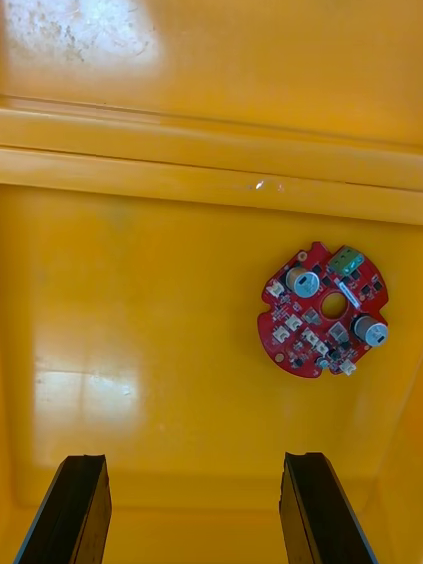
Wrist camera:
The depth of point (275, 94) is 0.22 metres.
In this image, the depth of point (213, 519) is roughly 0.33 metres.
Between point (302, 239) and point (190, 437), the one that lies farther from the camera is point (190, 437).
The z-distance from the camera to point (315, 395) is 0.30 metres.
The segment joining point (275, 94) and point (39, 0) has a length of 0.13 metres.
